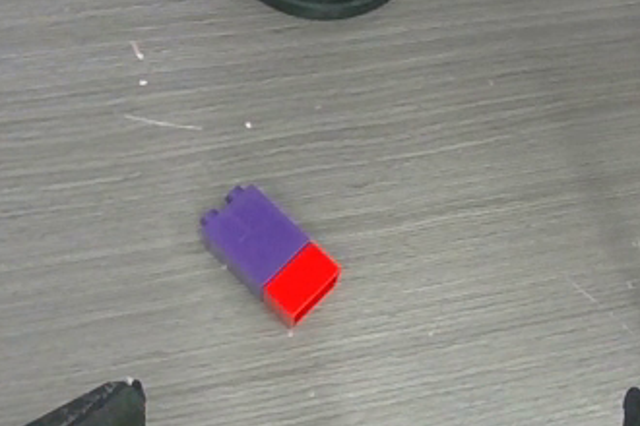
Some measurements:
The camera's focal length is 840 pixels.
Looking at this picture, how long is the purple-and-red toy brick?
1: 6cm
2: 1cm
3: 3cm
4: 2cm
1
How wide is the purple-and-red toy brick where the fingers would close on it?
1: 2cm
2: 6cm
3: 3cm
3
Tell me how far into the scene the purple-and-red toy brick sits, measured from the camera.
1: 38cm
2: 76cm
1
